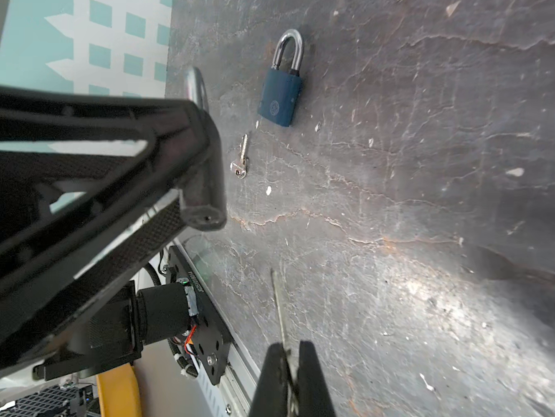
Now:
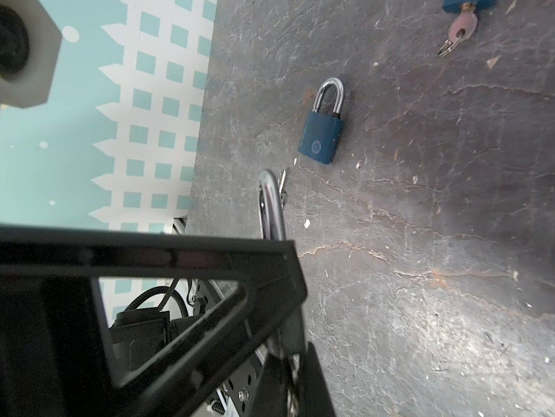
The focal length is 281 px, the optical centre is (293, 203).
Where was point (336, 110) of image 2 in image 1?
[295, 66]
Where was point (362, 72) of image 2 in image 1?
[322, 23]
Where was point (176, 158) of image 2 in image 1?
hidden
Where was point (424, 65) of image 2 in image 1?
[384, 13]
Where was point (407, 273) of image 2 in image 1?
[360, 240]
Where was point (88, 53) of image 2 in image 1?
[31, 0]
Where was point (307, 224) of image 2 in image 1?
[269, 191]
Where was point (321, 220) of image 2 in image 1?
[281, 186]
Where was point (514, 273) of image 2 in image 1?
[460, 239]
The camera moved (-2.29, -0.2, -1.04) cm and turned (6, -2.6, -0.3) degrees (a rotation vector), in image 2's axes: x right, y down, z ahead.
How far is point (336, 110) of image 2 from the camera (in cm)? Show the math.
In image 1: (295, 66)
Lens distortion: small, but non-square pixels can throw off triangulation
Depth ≈ 22.1 cm
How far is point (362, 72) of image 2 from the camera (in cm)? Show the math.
In image 1: (322, 23)
Lens distortion: small, but non-square pixels can throw off triangulation
Depth ≈ 21.3 cm
